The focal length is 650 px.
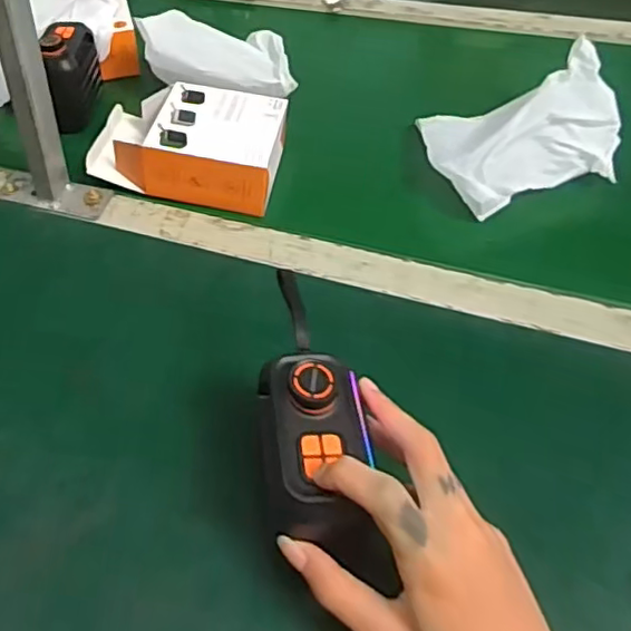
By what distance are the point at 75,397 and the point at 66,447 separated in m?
0.035

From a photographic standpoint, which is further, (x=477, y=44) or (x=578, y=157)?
(x=477, y=44)

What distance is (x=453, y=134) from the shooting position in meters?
0.617

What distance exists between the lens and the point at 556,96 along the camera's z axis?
59.5 centimetres

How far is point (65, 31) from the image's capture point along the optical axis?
23.61 inches

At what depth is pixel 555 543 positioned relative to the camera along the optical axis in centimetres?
44.5

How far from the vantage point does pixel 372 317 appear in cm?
50.9

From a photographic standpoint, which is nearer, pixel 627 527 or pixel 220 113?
pixel 627 527

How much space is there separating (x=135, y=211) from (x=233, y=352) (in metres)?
0.184

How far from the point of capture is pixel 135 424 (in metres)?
0.452

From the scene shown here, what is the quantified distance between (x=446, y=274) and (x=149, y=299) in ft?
0.771

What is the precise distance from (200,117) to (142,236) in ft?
0.396

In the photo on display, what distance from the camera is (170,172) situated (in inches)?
22.01

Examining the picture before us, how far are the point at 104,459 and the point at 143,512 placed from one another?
0.044 meters

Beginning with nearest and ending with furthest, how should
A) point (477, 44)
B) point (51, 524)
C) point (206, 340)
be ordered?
point (51, 524), point (206, 340), point (477, 44)

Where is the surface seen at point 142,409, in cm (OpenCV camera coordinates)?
(-12.1, 6.1, 45.7)

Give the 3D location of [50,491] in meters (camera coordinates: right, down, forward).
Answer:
(-0.169, 0.107, 0.423)

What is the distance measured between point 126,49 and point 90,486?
48.1 centimetres

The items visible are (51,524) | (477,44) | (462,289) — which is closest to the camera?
(51,524)

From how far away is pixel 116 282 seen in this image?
51.7cm

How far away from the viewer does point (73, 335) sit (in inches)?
19.10

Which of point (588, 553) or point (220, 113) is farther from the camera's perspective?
point (220, 113)

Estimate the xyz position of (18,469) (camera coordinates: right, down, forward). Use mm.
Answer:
(-192, 97, 425)
